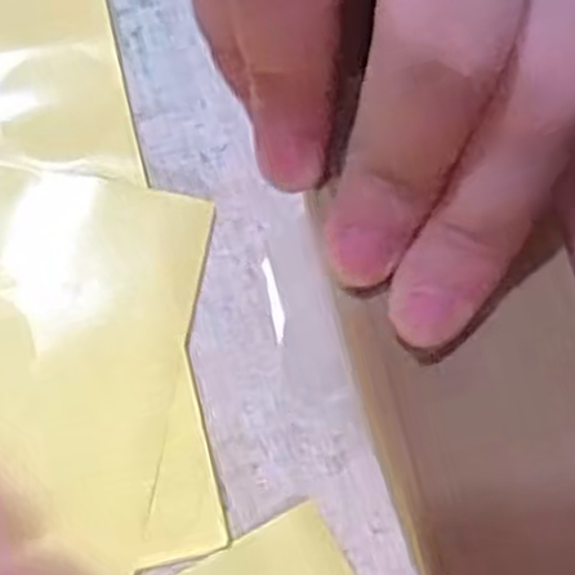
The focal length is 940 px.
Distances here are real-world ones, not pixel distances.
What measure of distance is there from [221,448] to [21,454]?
6.7 centimetres

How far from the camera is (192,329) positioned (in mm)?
323

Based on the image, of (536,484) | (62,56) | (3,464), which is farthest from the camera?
(62,56)

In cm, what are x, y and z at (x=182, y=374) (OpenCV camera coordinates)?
(-3.6, 3.0, 31.8)

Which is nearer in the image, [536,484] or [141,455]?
[536,484]

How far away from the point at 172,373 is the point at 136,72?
0.114 metres

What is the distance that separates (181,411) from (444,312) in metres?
0.165

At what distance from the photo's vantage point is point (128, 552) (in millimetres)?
301

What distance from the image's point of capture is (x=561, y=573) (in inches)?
6.57

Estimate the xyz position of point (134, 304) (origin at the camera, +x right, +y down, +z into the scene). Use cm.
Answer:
(-5.3, 0.6, 32.4)

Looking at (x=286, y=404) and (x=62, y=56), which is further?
(x=62, y=56)

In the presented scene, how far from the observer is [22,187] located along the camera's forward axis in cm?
33.2

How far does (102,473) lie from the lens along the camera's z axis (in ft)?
1.005

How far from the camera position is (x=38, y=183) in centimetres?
33.3

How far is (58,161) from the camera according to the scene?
0.336 metres

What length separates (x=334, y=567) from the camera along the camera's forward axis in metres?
0.309

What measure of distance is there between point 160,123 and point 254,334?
86mm

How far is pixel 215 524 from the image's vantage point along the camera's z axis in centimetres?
30.7

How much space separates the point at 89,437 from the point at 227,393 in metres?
0.049

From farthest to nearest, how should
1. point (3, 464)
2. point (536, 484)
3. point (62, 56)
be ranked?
point (62, 56)
point (3, 464)
point (536, 484)

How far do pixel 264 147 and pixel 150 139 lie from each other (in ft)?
0.576

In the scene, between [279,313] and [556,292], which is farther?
[279,313]

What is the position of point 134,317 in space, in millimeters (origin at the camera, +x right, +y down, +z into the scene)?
(-53, 10, 323)
